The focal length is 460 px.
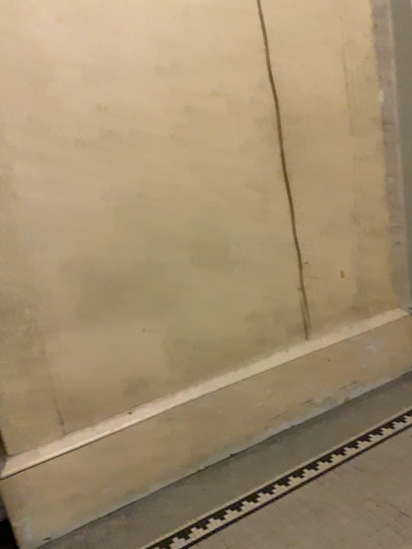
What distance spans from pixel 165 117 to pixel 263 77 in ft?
1.76

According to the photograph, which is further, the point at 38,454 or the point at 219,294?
the point at 219,294

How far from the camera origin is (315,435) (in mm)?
2246

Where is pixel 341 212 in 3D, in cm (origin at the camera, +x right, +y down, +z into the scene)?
(73, -30, 244)

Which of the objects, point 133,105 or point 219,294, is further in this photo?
point 219,294

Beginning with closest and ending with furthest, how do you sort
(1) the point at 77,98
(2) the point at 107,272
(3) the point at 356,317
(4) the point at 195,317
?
(1) the point at 77,98 → (2) the point at 107,272 → (4) the point at 195,317 → (3) the point at 356,317

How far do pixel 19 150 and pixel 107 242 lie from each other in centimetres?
48

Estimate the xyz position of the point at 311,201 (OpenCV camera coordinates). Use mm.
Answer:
(544, -343, 2340)

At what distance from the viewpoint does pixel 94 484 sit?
6.36ft

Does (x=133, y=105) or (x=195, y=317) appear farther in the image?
(x=195, y=317)

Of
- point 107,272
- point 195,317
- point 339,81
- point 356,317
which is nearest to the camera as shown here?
point 107,272

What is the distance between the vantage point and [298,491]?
6.23 ft

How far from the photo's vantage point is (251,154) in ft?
7.02

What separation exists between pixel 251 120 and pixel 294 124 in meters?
0.25

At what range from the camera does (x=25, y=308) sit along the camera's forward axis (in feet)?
5.80

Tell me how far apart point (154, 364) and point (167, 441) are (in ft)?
1.18

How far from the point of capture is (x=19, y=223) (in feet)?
5.65

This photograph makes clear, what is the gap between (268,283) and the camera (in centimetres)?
229

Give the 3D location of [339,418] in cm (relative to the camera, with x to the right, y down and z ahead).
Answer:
(69, 77, 236)

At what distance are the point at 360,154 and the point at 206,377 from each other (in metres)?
1.43

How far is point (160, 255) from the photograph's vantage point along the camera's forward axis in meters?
2.00

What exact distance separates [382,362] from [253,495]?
1.17 meters

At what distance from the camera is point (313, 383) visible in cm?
244
